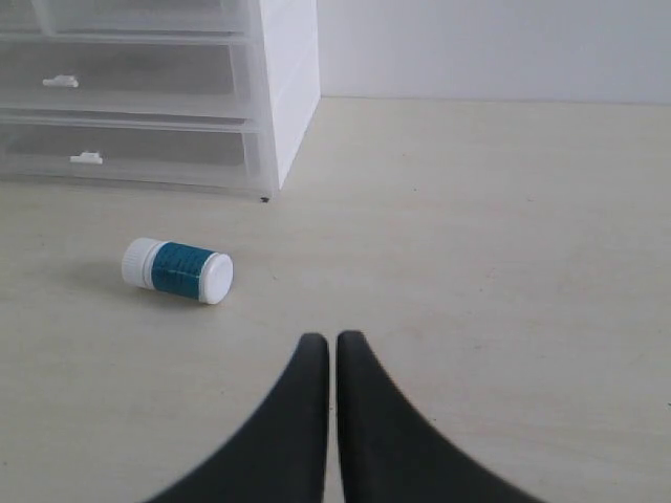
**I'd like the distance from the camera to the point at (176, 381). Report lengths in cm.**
31.9cm

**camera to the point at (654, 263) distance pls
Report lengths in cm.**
39.5cm

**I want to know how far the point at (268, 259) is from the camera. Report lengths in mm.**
412mm

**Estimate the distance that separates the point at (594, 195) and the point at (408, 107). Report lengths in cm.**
25.1cm

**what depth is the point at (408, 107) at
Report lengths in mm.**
639mm

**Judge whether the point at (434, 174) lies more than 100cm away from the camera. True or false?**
false

